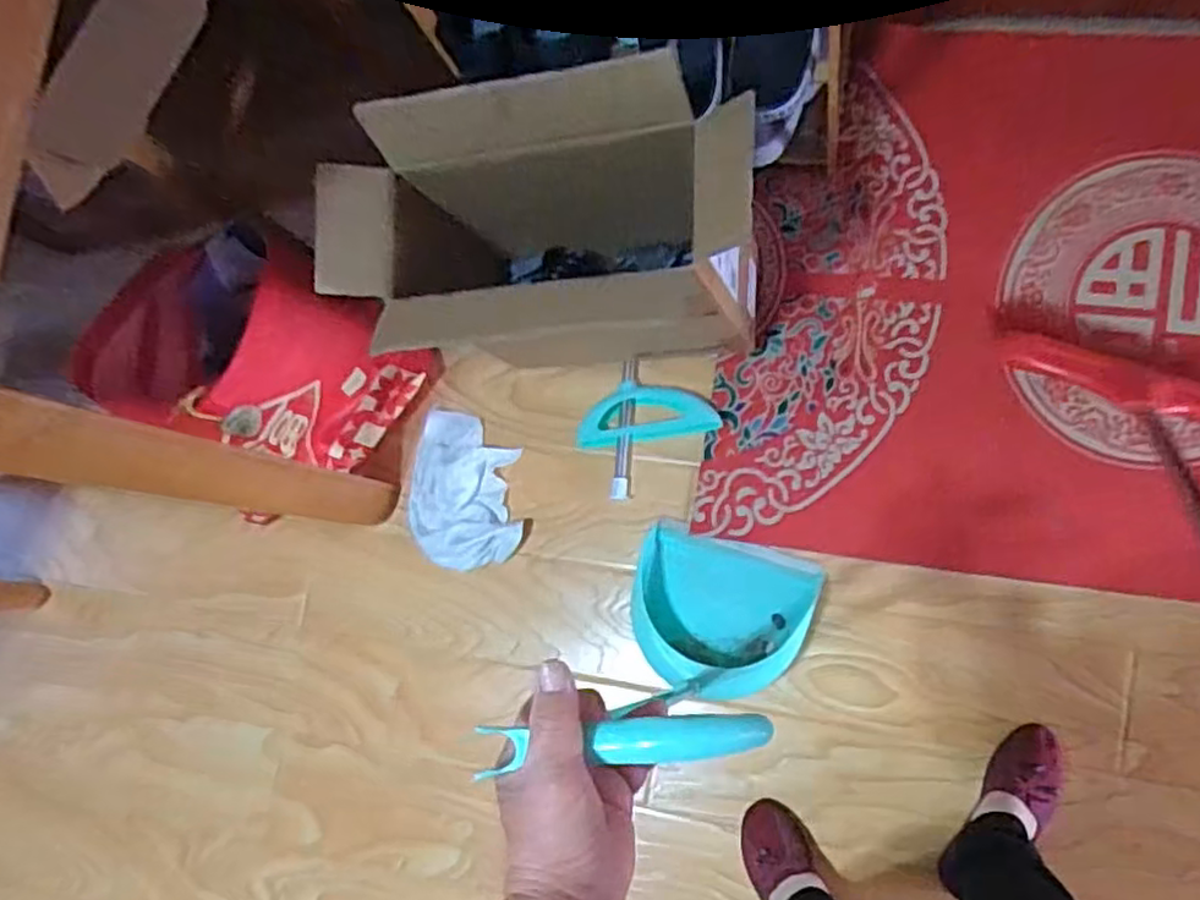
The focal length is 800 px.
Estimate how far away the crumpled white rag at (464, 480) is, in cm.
120.0
